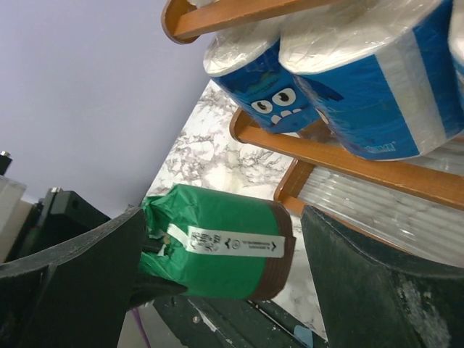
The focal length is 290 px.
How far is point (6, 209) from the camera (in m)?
0.149
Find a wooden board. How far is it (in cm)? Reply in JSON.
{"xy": [442, 188], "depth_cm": 18.3}
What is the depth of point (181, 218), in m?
0.245
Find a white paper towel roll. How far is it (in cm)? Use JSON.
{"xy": [371, 63], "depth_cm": 14.7}
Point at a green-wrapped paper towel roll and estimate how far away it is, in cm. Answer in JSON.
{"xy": [229, 243], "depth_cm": 24.6}
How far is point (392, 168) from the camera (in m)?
0.211
